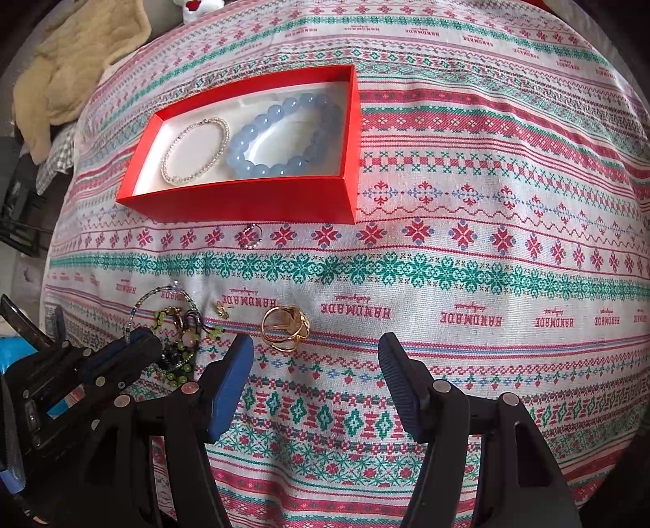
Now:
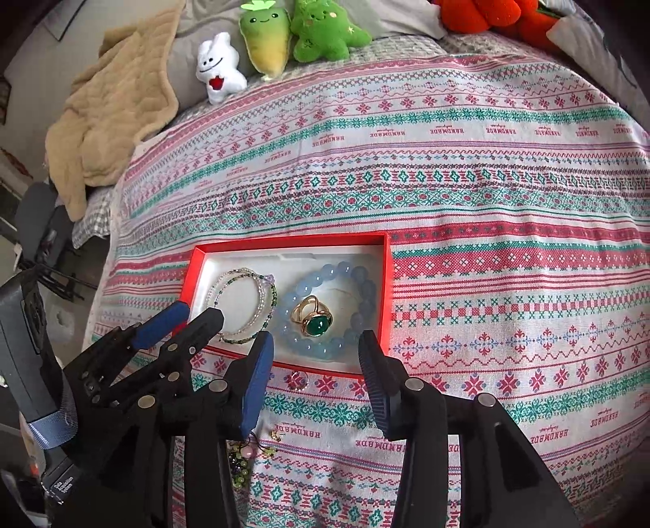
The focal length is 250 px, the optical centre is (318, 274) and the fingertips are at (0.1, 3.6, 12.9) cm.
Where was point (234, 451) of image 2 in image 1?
[175, 341]
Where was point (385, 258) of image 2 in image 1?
[351, 91]
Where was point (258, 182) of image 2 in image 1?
[225, 66]
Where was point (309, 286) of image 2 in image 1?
[269, 119]
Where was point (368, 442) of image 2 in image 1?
[337, 306]
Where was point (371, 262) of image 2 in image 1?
[335, 93]
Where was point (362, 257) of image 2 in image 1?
[326, 90]
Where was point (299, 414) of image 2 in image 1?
[250, 273]
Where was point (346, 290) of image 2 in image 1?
[308, 120]
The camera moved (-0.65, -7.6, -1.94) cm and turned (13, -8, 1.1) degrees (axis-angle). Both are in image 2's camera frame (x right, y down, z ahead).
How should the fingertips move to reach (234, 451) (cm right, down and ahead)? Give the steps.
Match in image 1: (175, 341)
Lens distortion: too large to triangulate
Depth ~ 18.4 cm
Right of the camera ~ -7.9 cm
Down from the camera ~ 16.9 cm
From the fingertips = (right, down, depth) - fingertips = (-7.9, 16.9, 18.4) - (0.1, 3.6, 12.9) = (-8.0, 13.3, 5.5) cm
Would the fingertips close on that exact spot? no
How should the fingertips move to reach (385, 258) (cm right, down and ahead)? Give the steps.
Match in image 1: (351, 91)
Lens distortion: too large to triangulate
Depth ~ 15.0 cm
Right of the camera ~ 4.2 cm
Down from the camera ~ -1.0 cm
From the fingertips = (right, down, depth) - fingertips = (4.2, -1.0, 15.0) - (0.1, 3.6, 12.9) = (4.1, -4.6, 2.1) cm
Would the fingertips close on that exact spot? no
